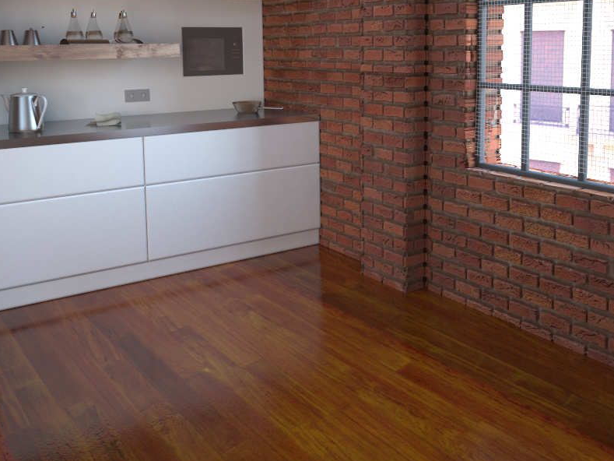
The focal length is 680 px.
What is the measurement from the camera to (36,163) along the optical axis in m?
3.49

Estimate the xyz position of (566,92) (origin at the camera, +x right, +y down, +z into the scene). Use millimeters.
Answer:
(1113, -586, 2863)

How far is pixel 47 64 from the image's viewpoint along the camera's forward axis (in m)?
4.06

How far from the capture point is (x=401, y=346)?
3.10 metres

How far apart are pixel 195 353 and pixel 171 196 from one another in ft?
3.74

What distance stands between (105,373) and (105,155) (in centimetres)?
125

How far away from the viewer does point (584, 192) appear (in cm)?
282

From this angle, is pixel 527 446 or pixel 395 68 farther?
pixel 395 68

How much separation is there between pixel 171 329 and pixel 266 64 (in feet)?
7.39

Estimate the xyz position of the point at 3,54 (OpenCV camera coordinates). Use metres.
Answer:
(-1.50, -0.86, 3.32)

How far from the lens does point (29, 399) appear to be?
2742 millimetres

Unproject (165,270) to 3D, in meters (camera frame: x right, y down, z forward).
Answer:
(-0.81, 0.22, 4.03)

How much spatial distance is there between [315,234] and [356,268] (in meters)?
0.54

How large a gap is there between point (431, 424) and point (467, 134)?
144 cm

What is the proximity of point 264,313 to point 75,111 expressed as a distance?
1.82 metres

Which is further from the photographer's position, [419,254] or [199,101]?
[199,101]

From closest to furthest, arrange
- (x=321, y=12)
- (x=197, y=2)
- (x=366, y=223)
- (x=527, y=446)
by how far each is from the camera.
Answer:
(x=527, y=446)
(x=366, y=223)
(x=321, y=12)
(x=197, y=2)

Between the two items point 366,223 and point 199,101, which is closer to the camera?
point 366,223

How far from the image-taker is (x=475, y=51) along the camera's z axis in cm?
325

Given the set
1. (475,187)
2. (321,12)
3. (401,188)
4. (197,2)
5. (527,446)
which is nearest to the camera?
(527,446)

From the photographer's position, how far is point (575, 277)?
116 inches

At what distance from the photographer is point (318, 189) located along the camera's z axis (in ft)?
14.7

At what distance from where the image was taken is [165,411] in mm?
2634
